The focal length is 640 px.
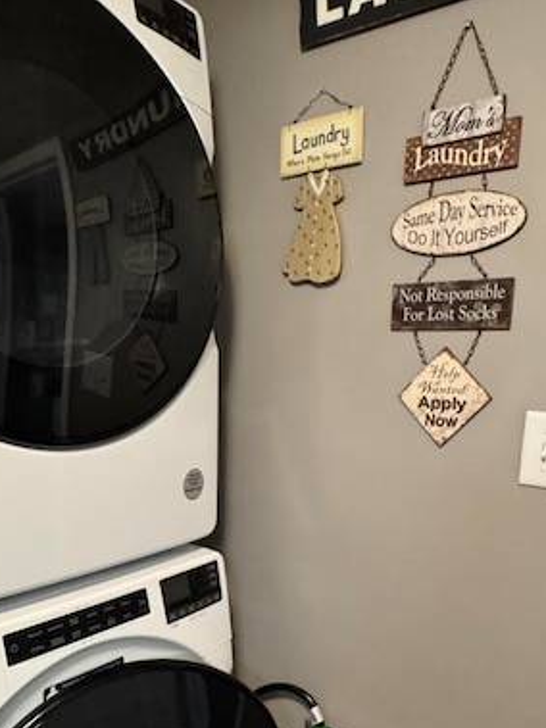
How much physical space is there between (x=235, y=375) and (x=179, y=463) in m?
0.36

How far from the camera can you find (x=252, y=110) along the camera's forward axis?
134cm

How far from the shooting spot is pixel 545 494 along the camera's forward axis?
98cm

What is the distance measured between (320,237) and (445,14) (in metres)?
0.38

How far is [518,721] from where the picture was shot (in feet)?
3.20

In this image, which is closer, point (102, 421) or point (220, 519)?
point (102, 421)

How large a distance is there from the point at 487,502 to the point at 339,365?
14.3 inches

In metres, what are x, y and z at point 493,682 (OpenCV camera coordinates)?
(0.37, 0.55, 1.00)

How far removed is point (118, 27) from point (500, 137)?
1.88ft

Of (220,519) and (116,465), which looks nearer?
(116,465)

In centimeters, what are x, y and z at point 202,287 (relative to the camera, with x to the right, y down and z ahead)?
(-11, -11, 107)

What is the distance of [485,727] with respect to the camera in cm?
100

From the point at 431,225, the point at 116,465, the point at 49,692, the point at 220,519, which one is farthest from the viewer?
the point at 220,519

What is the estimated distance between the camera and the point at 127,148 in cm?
97

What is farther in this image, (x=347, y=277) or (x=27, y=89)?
(x=347, y=277)

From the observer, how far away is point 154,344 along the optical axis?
98cm

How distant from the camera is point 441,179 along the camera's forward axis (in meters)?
1.11

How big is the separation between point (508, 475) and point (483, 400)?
0.13 m

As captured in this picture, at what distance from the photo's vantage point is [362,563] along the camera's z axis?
1.16m

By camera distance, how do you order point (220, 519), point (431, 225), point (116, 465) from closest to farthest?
point (116, 465) < point (431, 225) < point (220, 519)

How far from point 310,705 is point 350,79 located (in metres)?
1.16

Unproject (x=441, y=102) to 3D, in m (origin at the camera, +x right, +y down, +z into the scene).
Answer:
(0.27, -0.40, 1.12)

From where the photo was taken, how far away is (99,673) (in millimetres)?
831
